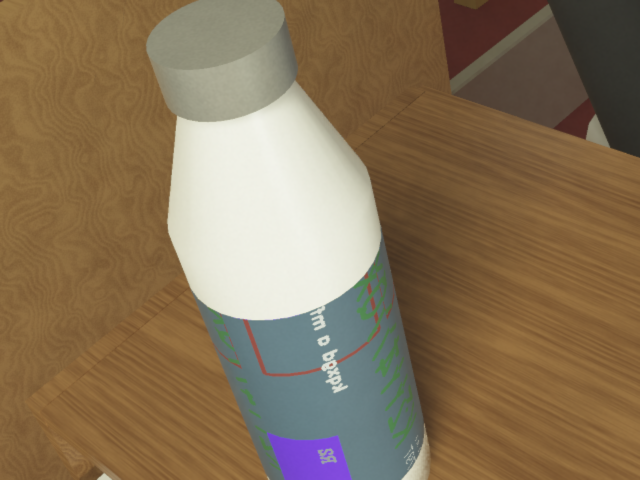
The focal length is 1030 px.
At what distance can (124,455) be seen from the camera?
0.340 m

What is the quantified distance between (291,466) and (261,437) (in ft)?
0.038

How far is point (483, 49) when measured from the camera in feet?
7.330

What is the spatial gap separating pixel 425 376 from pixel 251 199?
5.35 inches

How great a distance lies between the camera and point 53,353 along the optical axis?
2.713 feet

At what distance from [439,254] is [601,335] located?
0.228ft

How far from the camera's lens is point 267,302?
0.236 metres

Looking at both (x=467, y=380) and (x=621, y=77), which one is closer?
(x=467, y=380)

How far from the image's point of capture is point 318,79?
917 millimetres

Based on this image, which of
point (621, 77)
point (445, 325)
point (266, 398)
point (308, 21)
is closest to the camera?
point (266, 398)

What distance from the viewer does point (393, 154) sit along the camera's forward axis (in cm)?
42.9

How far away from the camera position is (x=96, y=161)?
785mm

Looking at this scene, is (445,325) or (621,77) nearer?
(445,325)

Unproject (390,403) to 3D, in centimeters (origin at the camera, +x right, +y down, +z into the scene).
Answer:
(1.9, 4.3, 27.4)

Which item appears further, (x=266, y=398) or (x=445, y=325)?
(x=445, y=325)

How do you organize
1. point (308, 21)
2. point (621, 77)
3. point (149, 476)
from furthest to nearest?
point (308, 21)
point (621, 77)
point (149, 476)

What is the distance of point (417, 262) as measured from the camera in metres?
0.379

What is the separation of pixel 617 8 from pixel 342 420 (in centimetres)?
38.7

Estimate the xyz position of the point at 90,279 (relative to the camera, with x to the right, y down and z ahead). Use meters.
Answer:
(-0.183, 0.032, 0.824)

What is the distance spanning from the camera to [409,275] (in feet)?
1.229

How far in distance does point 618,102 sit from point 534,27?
48.75 inches

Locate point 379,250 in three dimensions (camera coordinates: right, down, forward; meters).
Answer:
(0.014, 0.003, 0.250)

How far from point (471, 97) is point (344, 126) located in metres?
0.836
